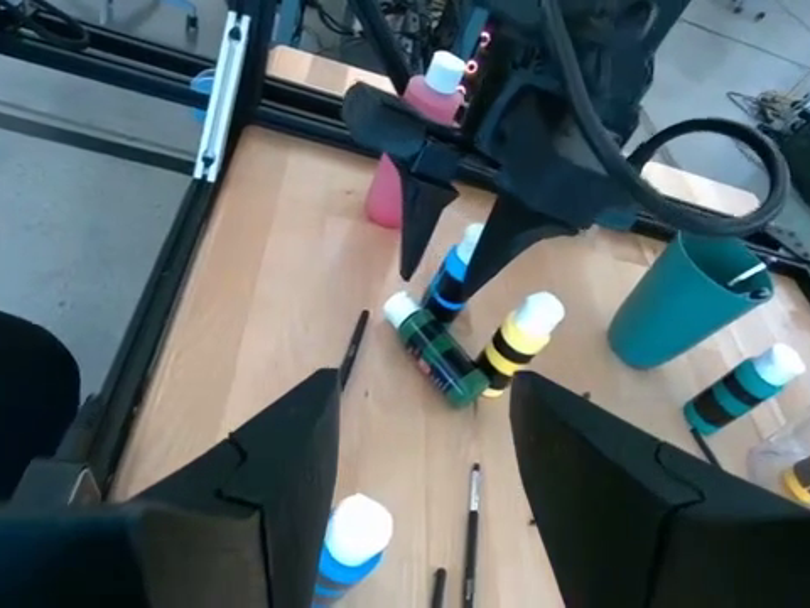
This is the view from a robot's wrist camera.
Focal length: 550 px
The gripper is lined up with the blue bottle at <350, 546> once it moves 0.9 inches left and 5.1 inches down.
The axial distance from the jaws to the blue bottle at <350, 546> is 3.5 inches.
